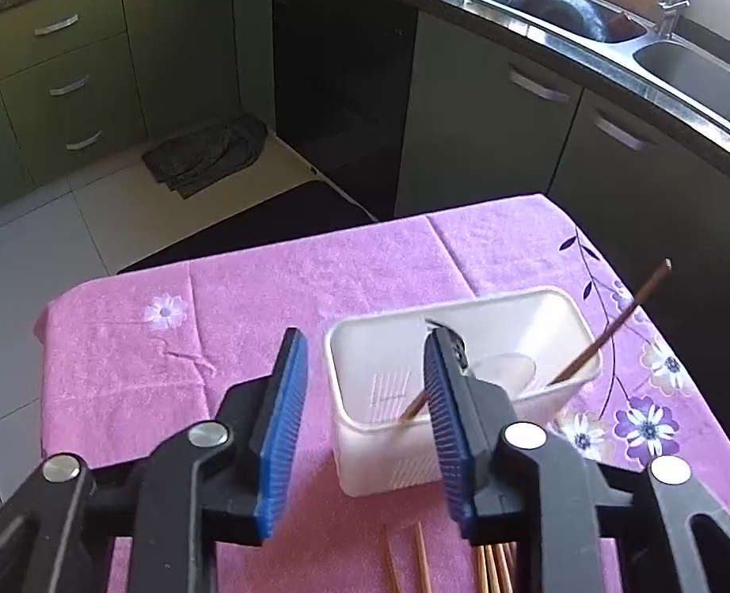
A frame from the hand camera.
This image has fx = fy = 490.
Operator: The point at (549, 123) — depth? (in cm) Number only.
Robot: 79.9
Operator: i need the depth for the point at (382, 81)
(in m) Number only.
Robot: 1.099
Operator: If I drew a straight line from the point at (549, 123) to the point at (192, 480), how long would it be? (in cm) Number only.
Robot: 88.0
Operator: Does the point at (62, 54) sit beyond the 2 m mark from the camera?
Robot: Nope.
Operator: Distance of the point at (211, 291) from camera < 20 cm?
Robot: Nope.
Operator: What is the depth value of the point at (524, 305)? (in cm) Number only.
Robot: 27.5
